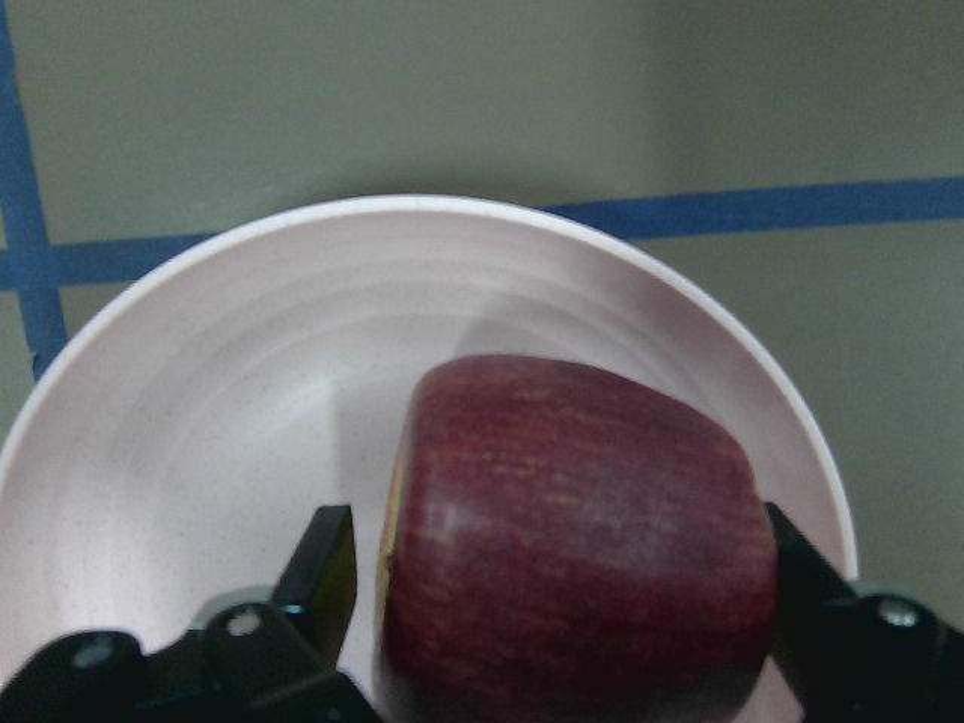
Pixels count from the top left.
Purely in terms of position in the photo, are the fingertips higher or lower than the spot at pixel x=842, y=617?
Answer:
Higher.
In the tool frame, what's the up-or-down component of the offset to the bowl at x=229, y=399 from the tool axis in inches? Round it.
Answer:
Up by 1in.
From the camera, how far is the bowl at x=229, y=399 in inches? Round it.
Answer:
7in.
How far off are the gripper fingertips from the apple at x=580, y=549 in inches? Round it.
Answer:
2in.
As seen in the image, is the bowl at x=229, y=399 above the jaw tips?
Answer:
Yes.
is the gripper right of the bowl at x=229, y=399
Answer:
Yes.
